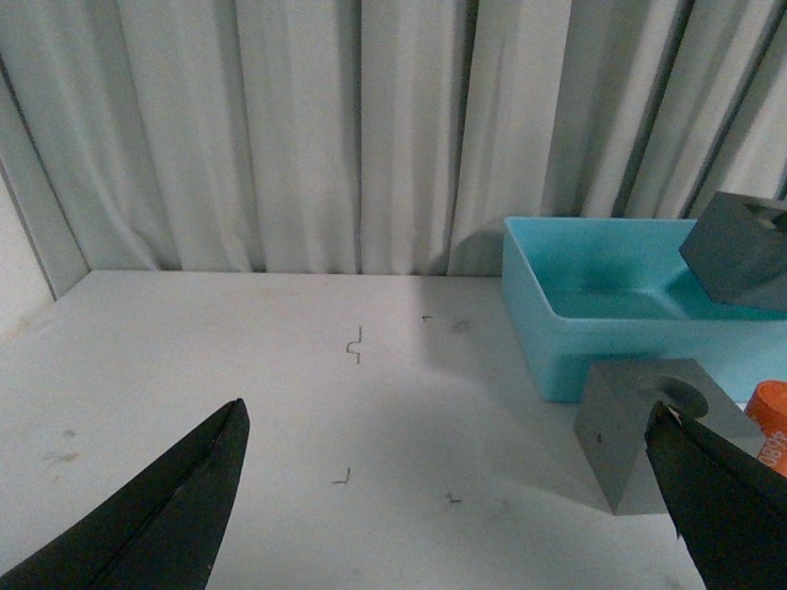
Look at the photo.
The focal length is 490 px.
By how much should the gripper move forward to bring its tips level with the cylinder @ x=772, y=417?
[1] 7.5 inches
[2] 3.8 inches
[1]
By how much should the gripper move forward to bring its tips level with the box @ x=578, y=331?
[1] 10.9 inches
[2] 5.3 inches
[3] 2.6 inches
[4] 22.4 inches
[1]
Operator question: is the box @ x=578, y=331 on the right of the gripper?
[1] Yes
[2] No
[1]
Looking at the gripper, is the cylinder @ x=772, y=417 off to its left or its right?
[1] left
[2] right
[2]
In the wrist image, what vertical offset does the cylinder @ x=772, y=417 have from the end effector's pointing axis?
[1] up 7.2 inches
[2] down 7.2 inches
[2]
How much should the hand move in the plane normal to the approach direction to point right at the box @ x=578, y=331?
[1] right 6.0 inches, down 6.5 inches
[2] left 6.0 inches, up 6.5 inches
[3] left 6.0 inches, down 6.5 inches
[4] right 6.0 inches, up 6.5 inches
[1]
